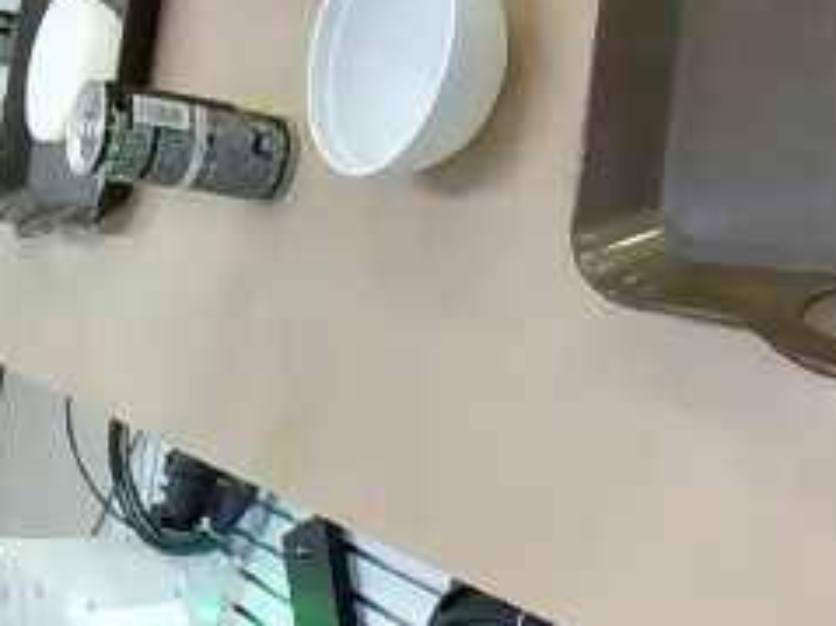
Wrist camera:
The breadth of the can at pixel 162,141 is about 48 mm.
